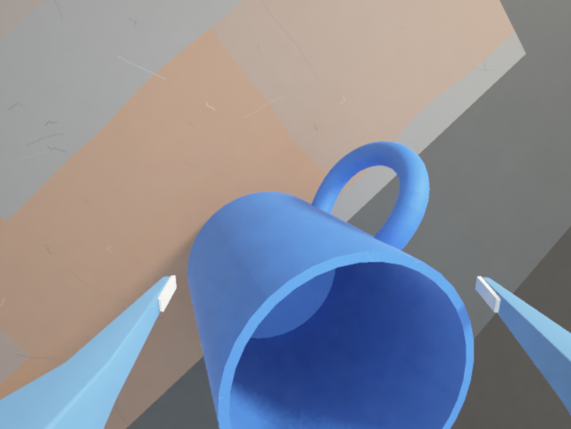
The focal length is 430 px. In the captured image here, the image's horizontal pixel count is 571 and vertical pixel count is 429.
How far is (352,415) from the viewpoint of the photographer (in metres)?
0.17

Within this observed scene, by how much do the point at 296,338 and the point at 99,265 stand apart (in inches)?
4.13

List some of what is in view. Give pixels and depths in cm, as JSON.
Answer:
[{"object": "mug", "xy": [334, 322], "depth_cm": 22.3}]

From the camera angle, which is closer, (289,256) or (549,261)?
(289,256)

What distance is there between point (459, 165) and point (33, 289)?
0.765ft

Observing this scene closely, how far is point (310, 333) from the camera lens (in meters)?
0.23

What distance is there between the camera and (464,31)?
23.8cm

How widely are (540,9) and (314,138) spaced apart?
0.520 feet

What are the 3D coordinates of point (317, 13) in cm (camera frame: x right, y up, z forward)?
(1.6, 9.9, 21.3)

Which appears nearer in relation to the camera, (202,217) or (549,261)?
(202,217)

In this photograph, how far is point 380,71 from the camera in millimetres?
229

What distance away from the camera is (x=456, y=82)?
0.24 m

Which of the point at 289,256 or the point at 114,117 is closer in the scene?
the point at 289,256

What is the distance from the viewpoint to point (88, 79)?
0.19 meters

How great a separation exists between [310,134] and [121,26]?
9.9cm

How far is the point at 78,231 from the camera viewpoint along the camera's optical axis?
202 millimetres

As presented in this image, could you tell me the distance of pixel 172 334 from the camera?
8.85 inches

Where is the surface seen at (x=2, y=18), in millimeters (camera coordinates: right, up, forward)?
(-114, 79, 178)
